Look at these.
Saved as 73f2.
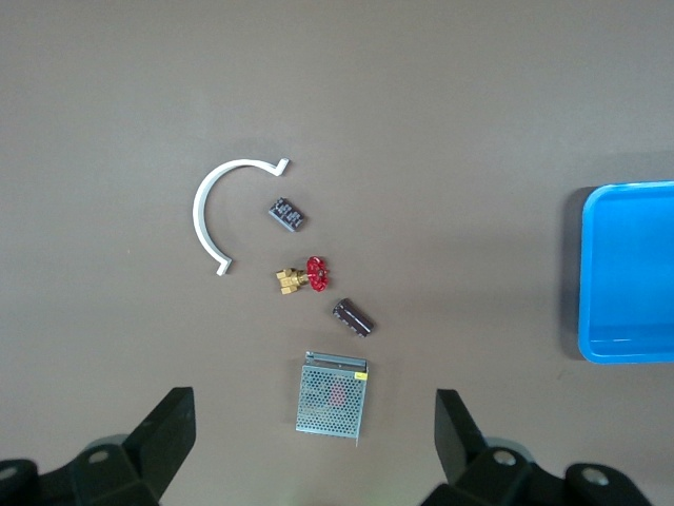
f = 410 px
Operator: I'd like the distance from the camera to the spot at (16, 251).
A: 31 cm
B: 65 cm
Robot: B
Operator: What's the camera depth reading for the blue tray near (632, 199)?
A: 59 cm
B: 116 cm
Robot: A
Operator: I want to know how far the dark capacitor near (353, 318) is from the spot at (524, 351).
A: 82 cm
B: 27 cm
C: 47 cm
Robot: B
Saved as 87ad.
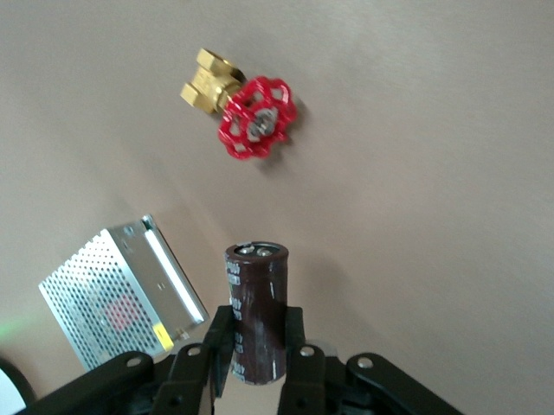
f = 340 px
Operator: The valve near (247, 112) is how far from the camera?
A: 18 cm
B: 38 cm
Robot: A
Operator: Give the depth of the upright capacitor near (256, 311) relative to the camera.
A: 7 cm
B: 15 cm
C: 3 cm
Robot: B
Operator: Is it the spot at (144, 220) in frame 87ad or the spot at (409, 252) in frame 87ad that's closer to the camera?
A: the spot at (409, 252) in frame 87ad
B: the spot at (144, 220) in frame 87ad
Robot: A
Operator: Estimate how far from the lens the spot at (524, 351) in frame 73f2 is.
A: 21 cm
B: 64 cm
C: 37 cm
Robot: B
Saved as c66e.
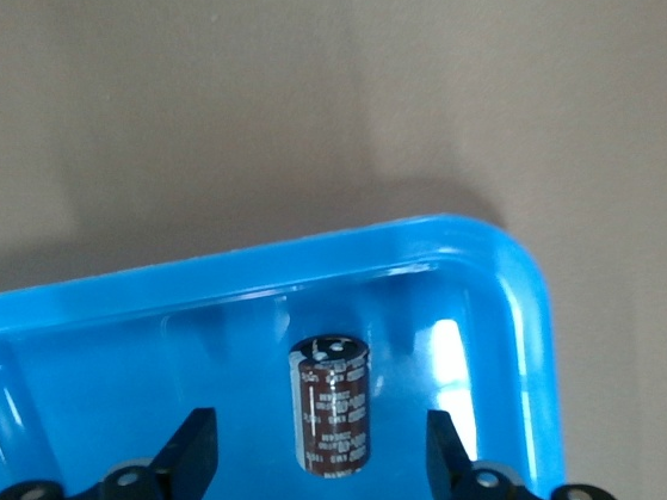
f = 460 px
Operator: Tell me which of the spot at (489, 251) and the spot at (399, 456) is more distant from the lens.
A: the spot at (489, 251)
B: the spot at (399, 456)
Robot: B
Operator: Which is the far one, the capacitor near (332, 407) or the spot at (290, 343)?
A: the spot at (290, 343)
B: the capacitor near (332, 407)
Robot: A
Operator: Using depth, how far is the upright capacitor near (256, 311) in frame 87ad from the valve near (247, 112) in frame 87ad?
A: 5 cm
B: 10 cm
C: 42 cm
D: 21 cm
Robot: B
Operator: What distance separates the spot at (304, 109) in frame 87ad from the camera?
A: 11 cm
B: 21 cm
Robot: B
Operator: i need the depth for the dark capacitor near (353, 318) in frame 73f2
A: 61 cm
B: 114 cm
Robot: A
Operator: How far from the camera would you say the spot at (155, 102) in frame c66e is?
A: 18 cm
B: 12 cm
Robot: A
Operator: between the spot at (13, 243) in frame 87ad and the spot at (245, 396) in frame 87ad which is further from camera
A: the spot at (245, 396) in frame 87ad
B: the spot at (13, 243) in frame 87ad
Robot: B
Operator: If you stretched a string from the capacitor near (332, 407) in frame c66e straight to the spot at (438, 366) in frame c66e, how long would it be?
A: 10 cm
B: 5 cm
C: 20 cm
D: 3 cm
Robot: B
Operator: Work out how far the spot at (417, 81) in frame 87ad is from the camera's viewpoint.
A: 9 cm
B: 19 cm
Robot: B
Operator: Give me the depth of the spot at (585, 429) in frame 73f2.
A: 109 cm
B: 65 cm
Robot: B
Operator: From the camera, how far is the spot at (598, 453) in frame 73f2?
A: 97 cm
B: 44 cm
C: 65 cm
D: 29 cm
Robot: C
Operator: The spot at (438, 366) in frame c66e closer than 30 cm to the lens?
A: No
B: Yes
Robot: B
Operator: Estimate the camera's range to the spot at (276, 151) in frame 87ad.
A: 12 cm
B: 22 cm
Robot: B
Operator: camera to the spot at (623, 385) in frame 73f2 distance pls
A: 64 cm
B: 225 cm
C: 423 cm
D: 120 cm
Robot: A
